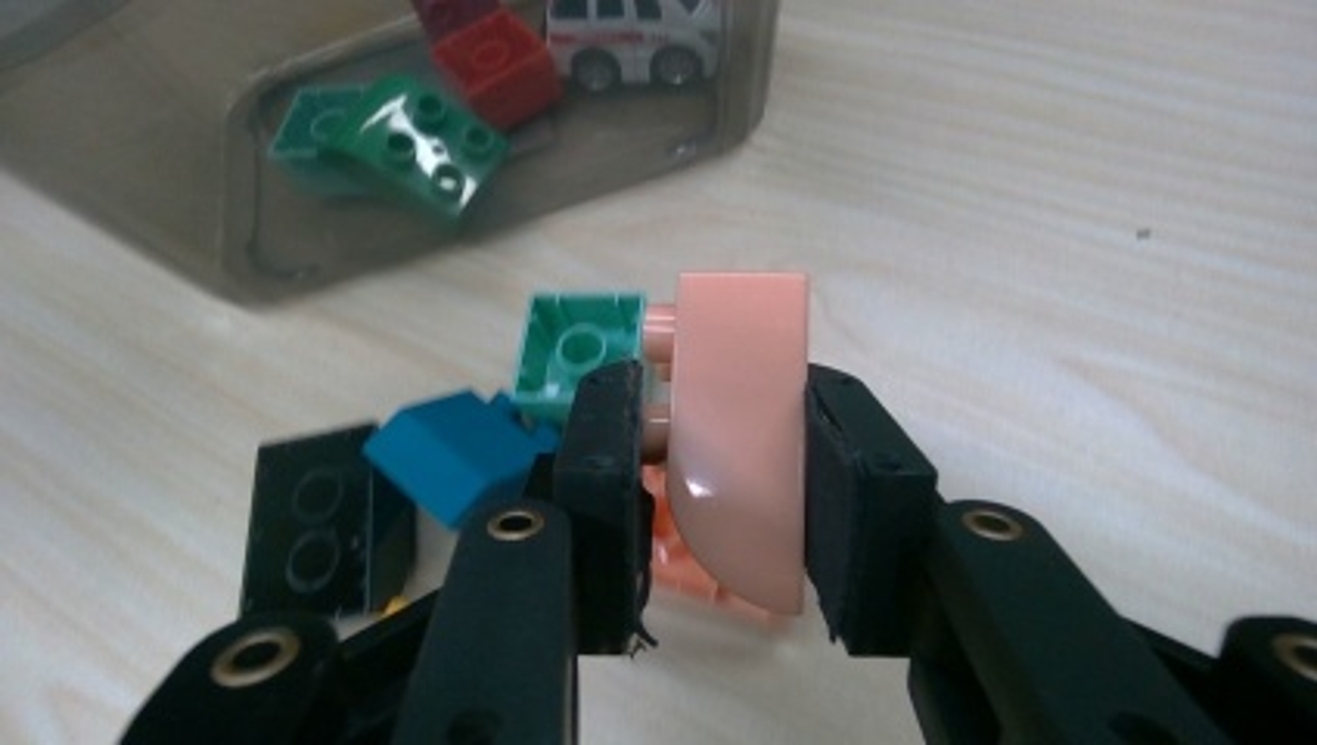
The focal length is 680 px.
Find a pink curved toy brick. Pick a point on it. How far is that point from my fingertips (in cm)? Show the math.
Where the fingertips would meet: pixel (710, 411), depth ≈ 11.2 cm
Pink curved toy brick: pixel (743, 433), depth ≈ 10.4 cm
Forward = object depth − fingertip depth = 10.4 − 11.2 = -0.8 cm
Right of the fingertips ≈ 0.4 cm
Down from the fingertips ≈ 0.3 cm
Total distance = √(forward² + right² + down²) = √((-0.8)² + 0.4² + 0.3²) = 0.9 cm
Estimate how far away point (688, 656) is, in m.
0.158
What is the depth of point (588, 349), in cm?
17.9
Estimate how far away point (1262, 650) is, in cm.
5.7
